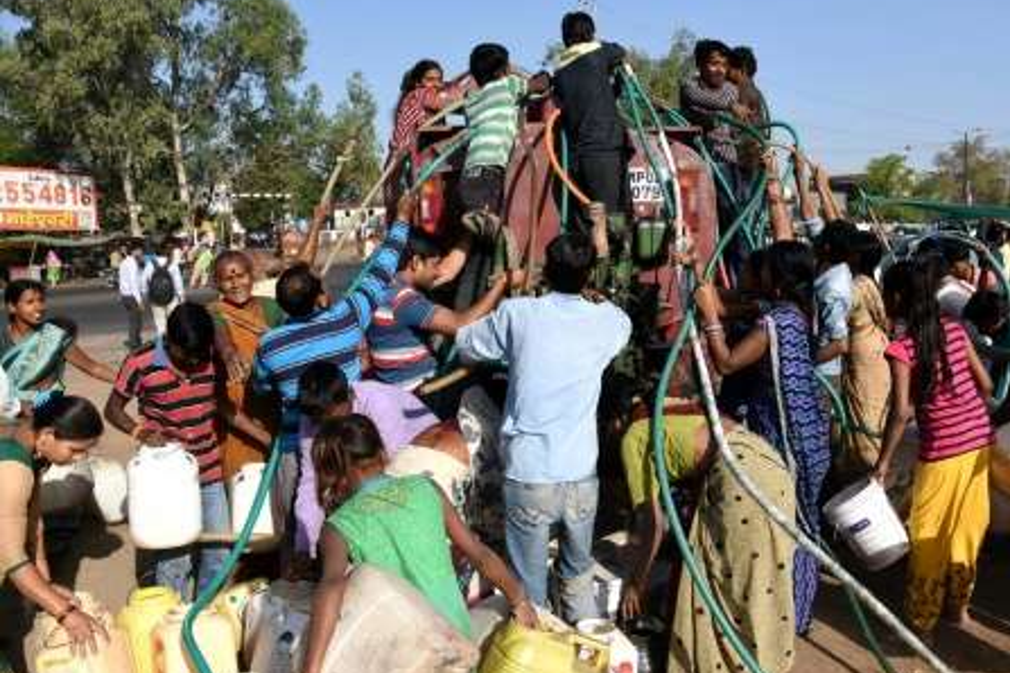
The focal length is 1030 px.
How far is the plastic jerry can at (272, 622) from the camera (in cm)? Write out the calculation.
Opposite edges: (241, 641), (313, 586)
Physical span ~ 37.1 cm
Span in the image = sqrt((313 - 241)**2 + (641 - 586)**2) = 91 px
Depth = focal length * physical span / span in the image = 1030 * 37.1 / 91 = 419.9 cm
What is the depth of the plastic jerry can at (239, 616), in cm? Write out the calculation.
Opposite edges: (257, 578), (237, 649)
Physical span ~ 32.2 cm
Span in the image = sqrt((257 - 237)**2 + (649 - 578)**2) = 74 px
Depth = focal length * physical span / span in the image = 1030 * 32.2 / 74 = 448.2 cm
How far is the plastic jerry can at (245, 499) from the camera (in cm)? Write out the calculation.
Opposite edges: (247, 463), (254, 539)
Physical span ~ 36.1 cm
Span in the image = sqrt((254 - 247)**2 + (539 - 463)**2) = 76 px
Depth = focal length * physical span / span in the image = 1030 * 36.1 / 76 = 489.2 cm
